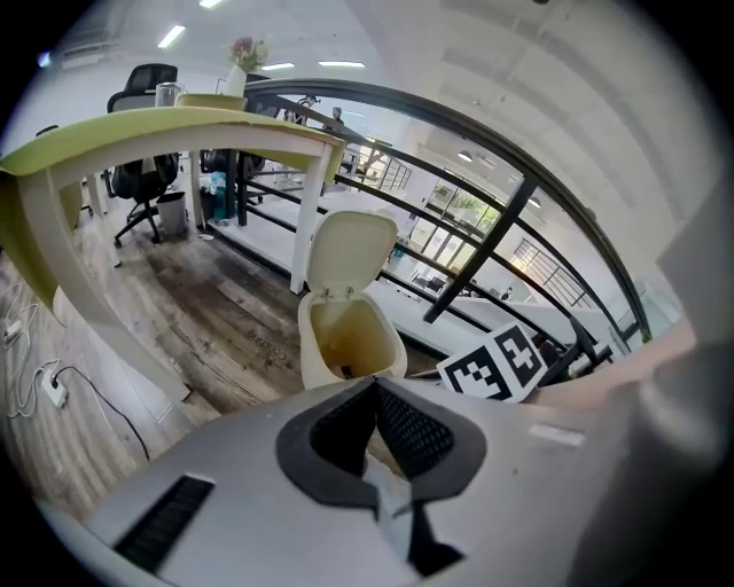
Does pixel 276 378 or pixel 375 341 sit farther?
pixel 276 378

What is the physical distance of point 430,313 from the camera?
3.037 ft

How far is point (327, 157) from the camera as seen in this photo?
0.51 meters

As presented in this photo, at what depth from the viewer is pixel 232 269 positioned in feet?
2.85

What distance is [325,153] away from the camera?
0.49 metres

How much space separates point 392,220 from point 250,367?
0.71m

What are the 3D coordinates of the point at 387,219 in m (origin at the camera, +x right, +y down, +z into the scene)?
(0.037, -0.147, 0.334)

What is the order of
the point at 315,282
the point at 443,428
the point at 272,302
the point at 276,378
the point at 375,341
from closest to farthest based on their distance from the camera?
1. the point at 443,428
2. the point at 315,282
3. the point at 375,341
4. the point at 276,378
5. the point at 272,302

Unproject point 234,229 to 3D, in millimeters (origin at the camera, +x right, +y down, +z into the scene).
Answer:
(-934, -433, 991)

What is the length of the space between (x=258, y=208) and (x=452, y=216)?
20.604 ft

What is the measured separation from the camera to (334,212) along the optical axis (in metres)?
0.28

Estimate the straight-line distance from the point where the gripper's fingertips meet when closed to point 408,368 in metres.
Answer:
0.80

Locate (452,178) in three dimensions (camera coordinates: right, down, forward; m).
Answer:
(0.318, -0.434, 0.554)

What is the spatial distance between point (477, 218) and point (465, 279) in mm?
6359

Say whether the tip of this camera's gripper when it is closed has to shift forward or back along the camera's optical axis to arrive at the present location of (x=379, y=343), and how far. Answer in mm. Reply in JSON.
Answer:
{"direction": "forward", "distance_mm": 364}

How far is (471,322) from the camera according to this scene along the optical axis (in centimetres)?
87.8

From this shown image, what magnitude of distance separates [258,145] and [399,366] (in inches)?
23.29

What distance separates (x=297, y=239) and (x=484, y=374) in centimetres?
77.6

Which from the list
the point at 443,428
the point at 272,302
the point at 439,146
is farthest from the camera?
the point at 439,146

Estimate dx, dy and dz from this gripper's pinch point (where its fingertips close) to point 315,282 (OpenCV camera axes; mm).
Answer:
(-134, -76, 291)

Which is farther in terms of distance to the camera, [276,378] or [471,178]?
[471,178]

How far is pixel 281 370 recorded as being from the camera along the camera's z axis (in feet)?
2.00

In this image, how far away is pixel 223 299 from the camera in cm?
71.8

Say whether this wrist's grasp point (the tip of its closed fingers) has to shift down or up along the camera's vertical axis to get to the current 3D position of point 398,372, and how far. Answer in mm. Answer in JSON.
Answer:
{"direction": "down", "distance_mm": 118}

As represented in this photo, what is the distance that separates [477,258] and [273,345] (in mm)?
959

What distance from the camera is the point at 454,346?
90.6 centimetres

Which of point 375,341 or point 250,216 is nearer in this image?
point 375,341
